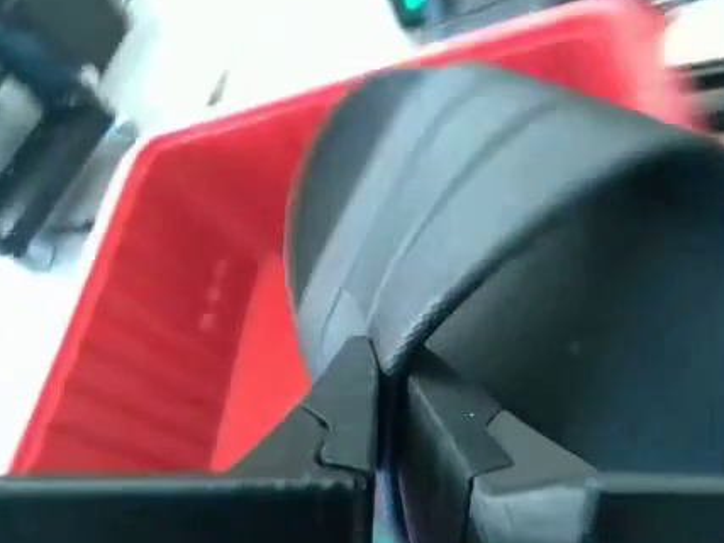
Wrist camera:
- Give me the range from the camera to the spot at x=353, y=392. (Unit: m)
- 0.079 metres
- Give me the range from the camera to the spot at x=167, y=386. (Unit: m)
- 0.496 metres
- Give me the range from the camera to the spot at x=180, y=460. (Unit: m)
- 0.491 metres
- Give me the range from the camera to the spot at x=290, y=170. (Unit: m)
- 0.516 metres
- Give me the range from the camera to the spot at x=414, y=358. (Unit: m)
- 0.093 metres
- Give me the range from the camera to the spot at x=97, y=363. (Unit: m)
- 0.438 metres
